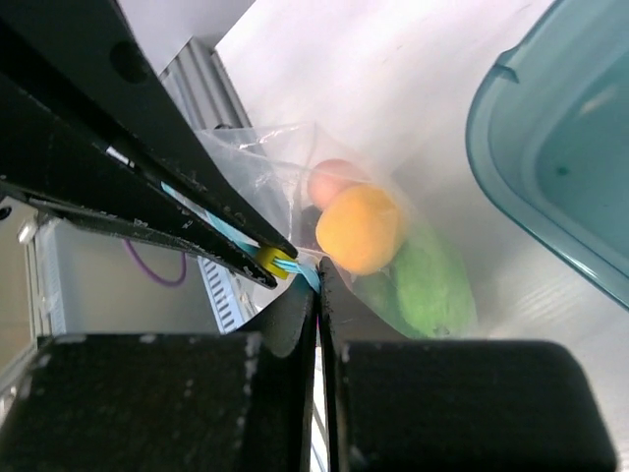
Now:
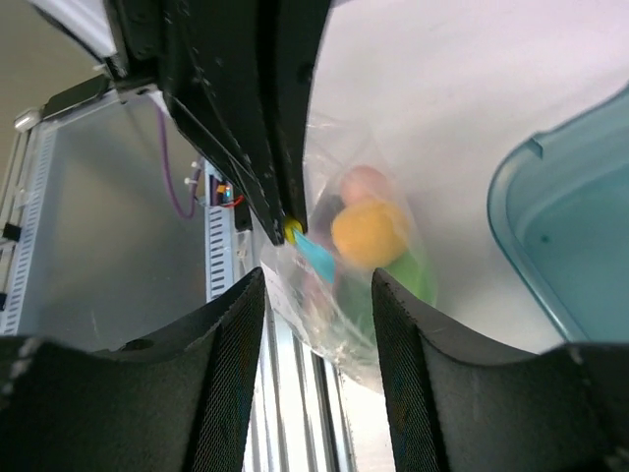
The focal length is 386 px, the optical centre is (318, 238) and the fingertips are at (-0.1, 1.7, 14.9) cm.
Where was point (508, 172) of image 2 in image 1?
[483, 113]
